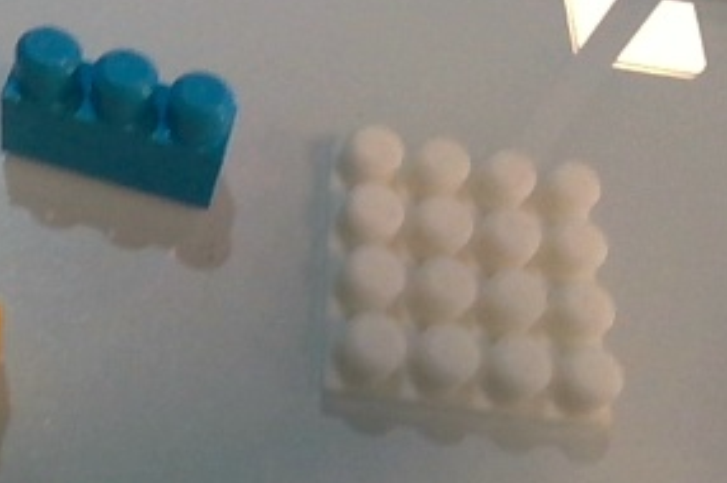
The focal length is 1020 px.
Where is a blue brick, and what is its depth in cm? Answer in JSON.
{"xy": [102, 120], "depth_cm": 40.4}
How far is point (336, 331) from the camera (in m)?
0.42
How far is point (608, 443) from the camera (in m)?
0.43
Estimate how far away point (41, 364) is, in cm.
40.1
